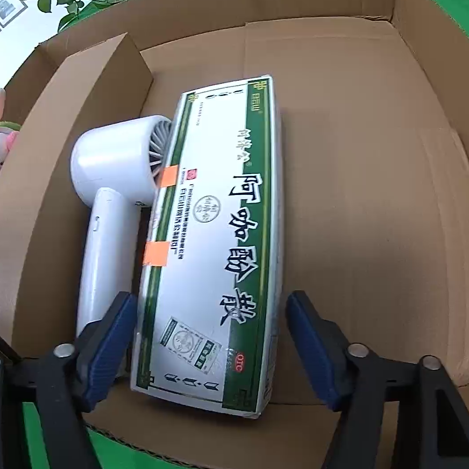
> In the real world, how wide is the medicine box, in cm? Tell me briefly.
I'd estimate 6.3 cm.
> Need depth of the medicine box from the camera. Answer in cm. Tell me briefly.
12.0 cm or so.
